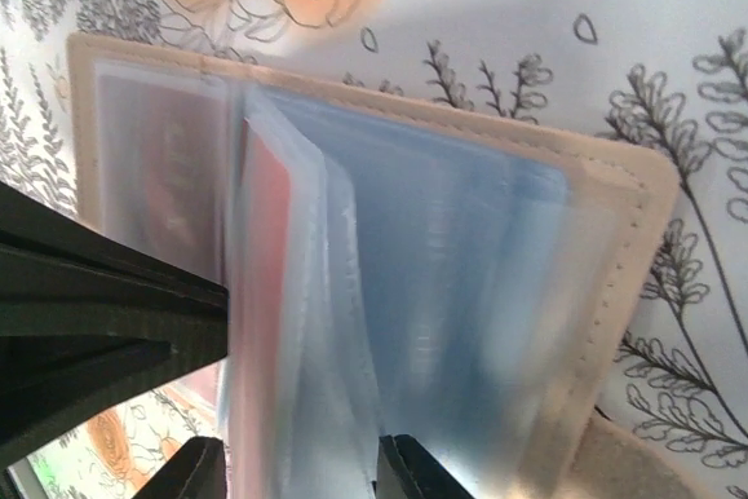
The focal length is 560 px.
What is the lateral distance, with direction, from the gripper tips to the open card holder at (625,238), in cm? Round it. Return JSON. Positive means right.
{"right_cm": 4}
